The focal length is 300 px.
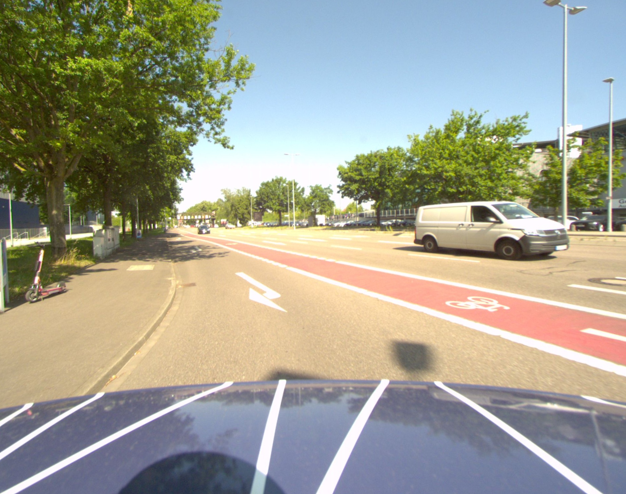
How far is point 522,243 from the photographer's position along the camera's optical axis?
32.0 feet

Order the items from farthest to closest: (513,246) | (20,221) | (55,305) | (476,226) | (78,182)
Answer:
(20,221)
(78,182)
(476,226)
(513,246)
(55,305)

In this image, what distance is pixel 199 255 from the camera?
1658 centimetres

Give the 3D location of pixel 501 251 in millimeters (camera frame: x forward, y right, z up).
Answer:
(10233, 5840, -111)

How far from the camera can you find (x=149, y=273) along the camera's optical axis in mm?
10462

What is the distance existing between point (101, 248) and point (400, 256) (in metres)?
13.7

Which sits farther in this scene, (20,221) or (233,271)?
(20,221)

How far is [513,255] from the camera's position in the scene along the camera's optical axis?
33.1 feet

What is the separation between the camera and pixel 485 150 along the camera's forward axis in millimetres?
30211

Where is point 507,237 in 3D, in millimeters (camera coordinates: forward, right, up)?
(10046, 5907, 340)

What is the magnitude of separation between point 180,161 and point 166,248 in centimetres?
629

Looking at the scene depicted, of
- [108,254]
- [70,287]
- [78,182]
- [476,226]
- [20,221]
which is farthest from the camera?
[20,221]

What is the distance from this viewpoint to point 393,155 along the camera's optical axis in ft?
132

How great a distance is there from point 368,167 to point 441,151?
10397 millimetres

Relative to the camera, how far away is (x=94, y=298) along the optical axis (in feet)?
22.0

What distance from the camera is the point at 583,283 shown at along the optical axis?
7490 mm

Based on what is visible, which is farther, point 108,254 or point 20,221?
point 20,221

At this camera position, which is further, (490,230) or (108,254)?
(108,254)

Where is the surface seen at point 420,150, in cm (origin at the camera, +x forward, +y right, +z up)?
(3081, 1039, 961)

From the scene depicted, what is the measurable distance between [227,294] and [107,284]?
3876mm

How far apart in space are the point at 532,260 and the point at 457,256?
2345mm

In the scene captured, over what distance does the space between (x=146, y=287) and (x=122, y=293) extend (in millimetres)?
778

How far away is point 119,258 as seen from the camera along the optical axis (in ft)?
49.2
